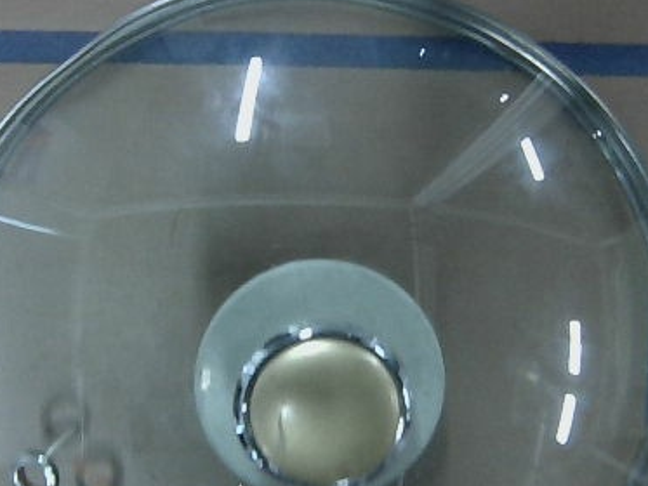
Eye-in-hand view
the spot at (2,174) depth (from camera) ... 10 inches
Distance (the spot at (2,174), the spot at (244,212)) ... 3 inches
3D dist the spot at (120,169) to the spot at (40,424) ... 3 inches
